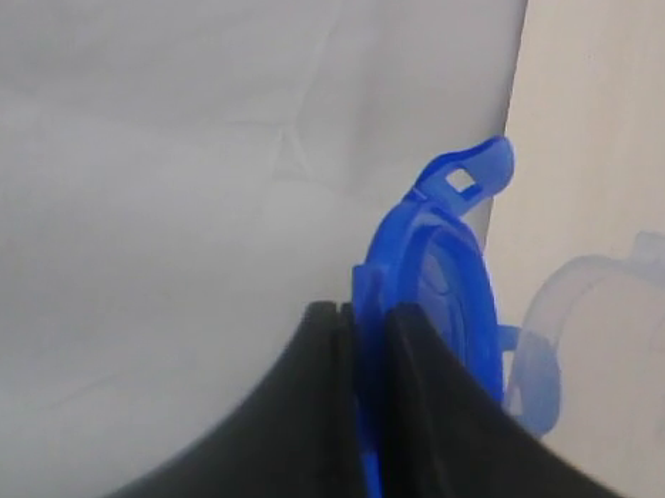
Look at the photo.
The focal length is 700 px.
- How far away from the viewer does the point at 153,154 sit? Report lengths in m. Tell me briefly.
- Roughly 0.528 m.
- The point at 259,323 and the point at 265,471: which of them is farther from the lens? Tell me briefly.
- Probably the point at 259,323.
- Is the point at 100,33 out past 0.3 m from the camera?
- Yes
